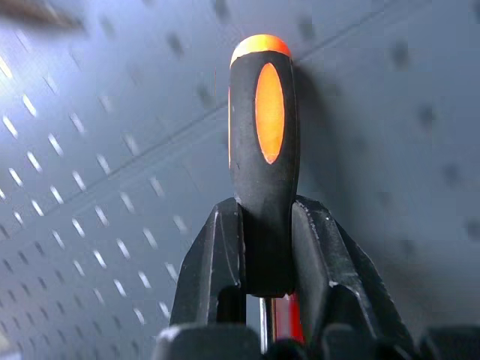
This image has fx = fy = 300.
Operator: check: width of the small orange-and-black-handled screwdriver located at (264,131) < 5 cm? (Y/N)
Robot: Y
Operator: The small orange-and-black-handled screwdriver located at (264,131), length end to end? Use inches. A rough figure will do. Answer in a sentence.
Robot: The overall length of the small orange-and-black-handled screwdriver located at (264,131) works out to 3 in.
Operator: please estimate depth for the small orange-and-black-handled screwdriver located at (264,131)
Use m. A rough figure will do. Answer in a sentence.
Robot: The small orange-and-black-handled screwdriver located at (264,131) sits 0.09 m from the camera.
